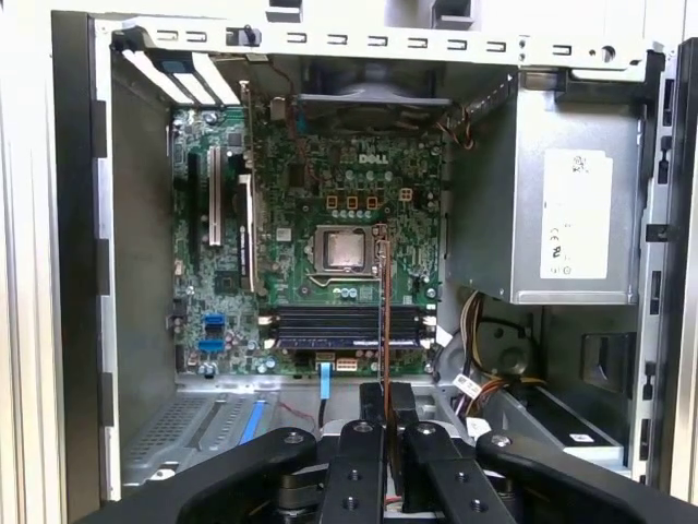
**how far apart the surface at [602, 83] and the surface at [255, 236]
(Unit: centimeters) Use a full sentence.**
Measured in 3D, the distance from the surface at [602, 83] to the surface at [255, 236] is 25 centimeters.

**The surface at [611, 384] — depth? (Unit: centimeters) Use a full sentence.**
The distance between the camera and the surface at [611, 384] comes out to 27 centimeters.

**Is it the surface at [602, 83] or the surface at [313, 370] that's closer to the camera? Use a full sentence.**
In this photo, of the surface at [602, 83] and the surface at [313, 370], the one closer to the camera is the surface at [602, 83].

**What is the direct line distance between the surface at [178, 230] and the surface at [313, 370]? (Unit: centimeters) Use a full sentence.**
The surface at [178, 230] and the surface at [313, 370] sit about 18 centimeters from each other.

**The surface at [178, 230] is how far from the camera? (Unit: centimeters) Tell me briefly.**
The depth of the surface at [178, 230] is 39 centimeters.

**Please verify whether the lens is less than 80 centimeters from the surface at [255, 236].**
yep

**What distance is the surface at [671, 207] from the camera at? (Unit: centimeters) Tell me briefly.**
The depth of the surface at [671, 207] is 25 centimeters.

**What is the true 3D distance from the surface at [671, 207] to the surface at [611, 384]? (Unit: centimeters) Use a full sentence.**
The surface at [671, 207] and the surface at [611, 384] sit about 11 centimeters from each other.

